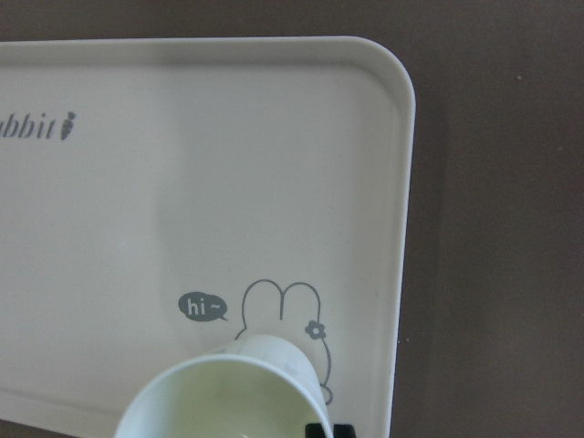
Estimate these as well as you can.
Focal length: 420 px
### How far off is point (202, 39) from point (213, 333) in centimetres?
15.9

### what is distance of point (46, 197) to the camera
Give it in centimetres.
25.2

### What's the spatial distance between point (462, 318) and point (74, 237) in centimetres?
21.9

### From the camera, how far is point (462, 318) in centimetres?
20.4

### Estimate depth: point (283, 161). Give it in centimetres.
22.0

